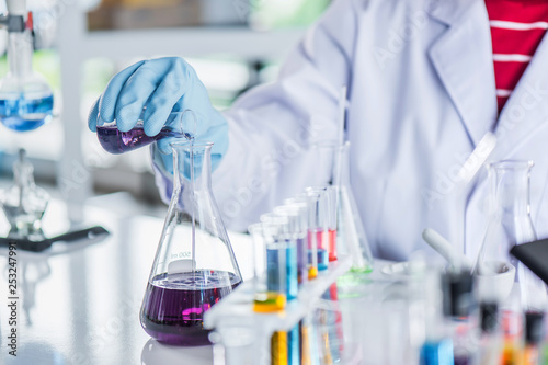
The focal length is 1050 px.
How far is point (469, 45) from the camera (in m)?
1.38
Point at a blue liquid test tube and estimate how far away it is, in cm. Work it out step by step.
Pixel: (282, 254)
Endpoints: (273, 213), (290, 299)
Span in the image = √((290 - 273)² + (299 - 213)²) = 88 px
Physical span ≈ 6.6 cm
Distance = focal length · physical span / span in the image = 1050 · 6.6 / 88 = 78.8 cm
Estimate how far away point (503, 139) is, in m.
1.31
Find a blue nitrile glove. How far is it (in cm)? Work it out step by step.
Pixel: (159, 103)
Endpoints: (107, 86), (227, 129)
Span in the image = √((227 - 107)² + (129 - 86)²) = 127 px
Physical span ≈ 12.9 cm
Distance = focal length · physical span / span in the image = 1050 · 12.9 / 127 = 106.7 cm
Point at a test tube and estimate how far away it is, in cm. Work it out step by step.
Pixel: (267, 269)
Endpoints: (263, 223), (271, 310)
Span in the image = √((271 - 263)² + (310 - 223)²) = 87 px
Physical span ≈ 6.6 cm
Distance = focal length · physical span / span in the image = 1050 · 6.6 / 87 = 79.7 cm
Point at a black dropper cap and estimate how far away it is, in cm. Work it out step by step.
Pixel: (457, 294)
Endpoints: (457, 317), (458, 272)
Span in the image = √((458 - 457)² + (317 - 272)²) = 45 px
Physical span ≈ 3.1 cm
Distance = focal length · physical span / span in the image = 1050 · 3.1 / 45 = 72.3 cm
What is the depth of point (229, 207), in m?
1.40
